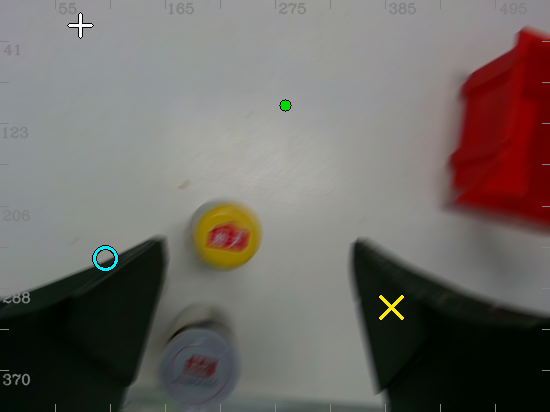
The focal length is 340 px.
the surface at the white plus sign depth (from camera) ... 338 mm
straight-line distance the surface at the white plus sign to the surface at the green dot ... 223 mm
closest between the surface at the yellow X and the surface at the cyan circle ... the surface at the yellow X
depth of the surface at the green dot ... 371 mm
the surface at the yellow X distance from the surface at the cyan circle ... 305 mm
